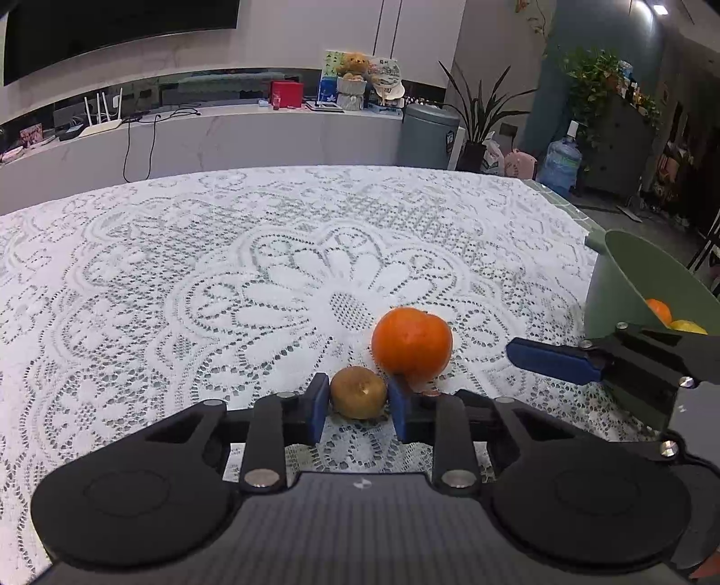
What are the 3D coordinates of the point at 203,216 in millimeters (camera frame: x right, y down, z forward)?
(-156, -83, 297)

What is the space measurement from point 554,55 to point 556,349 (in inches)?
103.44

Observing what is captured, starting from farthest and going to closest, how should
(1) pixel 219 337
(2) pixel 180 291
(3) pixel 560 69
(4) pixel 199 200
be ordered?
1. (3) pixel 560 69
2. (4) pixel 199 200
3. (2) pixel 180 291
4. (1) pixel 219 337

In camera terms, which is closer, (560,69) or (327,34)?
(327,34)

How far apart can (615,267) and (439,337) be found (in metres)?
0.133

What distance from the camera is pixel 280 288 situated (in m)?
0.235

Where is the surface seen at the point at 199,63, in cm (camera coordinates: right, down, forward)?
(-74.8, -109.8, 112.5)

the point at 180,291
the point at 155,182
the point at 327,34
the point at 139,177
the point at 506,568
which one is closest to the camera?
the point at 506,568

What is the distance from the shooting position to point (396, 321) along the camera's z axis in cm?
17.2

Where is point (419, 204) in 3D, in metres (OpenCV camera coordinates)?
(0.068, -0.115, 0.386)

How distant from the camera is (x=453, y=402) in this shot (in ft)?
0.318

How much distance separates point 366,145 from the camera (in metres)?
1.474

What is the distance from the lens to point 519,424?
0.260ft

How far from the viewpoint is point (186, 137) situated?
3.731ft

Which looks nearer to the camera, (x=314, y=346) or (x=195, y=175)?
(x=314, y=346)

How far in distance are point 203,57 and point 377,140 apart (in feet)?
3.108

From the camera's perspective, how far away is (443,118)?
4.171 ft

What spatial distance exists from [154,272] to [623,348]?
313mm

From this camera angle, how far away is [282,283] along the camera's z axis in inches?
9.40

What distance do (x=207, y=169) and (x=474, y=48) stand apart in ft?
5.421

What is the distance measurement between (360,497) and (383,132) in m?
1.633

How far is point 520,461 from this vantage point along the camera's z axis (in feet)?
0.199
